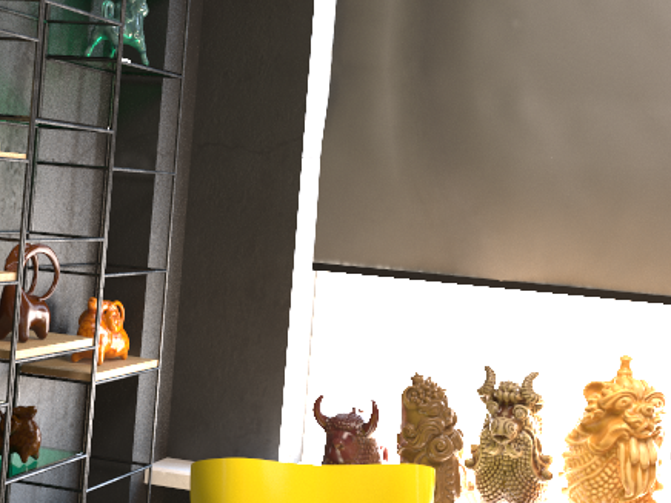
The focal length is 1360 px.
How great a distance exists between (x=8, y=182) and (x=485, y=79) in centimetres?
165

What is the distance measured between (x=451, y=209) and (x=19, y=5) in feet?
5.35

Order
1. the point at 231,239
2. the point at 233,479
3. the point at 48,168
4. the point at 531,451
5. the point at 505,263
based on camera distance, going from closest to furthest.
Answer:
the point at 233,479 < the point at 531,451 < the point at 48,168 < the point at 505,263 < the point at 231,239

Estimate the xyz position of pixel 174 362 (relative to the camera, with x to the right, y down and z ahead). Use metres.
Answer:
(-0.60, 0.41, 5.07)

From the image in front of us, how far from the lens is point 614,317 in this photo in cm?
487

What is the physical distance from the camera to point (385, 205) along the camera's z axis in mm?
4818

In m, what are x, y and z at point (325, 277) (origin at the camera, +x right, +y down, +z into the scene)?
(-0.04, 0.10, 5.19)

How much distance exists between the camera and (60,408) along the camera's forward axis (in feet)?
15.3

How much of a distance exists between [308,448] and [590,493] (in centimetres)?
151

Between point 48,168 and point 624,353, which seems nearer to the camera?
point 48,168

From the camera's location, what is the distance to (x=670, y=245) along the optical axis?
14.9 feet

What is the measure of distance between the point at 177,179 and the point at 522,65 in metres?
1.31

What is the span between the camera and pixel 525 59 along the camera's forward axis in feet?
15.3

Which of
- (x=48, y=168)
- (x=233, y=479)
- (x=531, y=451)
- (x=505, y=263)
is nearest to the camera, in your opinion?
(x=233, y=479)

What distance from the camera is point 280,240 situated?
4.94 m

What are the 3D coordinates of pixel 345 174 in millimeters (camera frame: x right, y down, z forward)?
(36, -276, 4859)

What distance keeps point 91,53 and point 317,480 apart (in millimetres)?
1802

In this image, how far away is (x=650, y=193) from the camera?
4.55 metres

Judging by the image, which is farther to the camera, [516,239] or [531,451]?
[516,239]

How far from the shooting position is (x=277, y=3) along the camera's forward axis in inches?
194

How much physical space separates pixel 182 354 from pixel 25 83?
1302 mm

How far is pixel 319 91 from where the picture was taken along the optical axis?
5.03m
